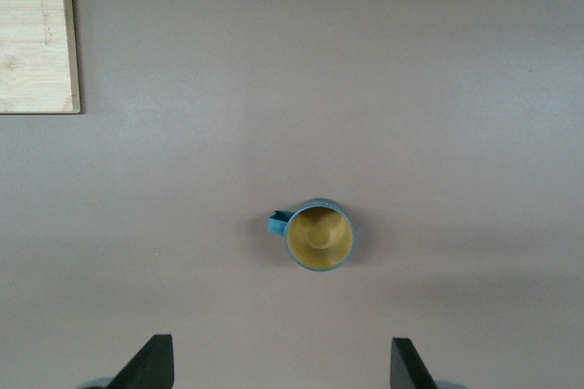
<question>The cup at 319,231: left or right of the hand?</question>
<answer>right</answer>
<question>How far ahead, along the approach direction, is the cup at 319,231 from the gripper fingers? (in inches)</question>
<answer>14.4</answer>
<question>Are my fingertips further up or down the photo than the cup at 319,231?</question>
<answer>down</answer>
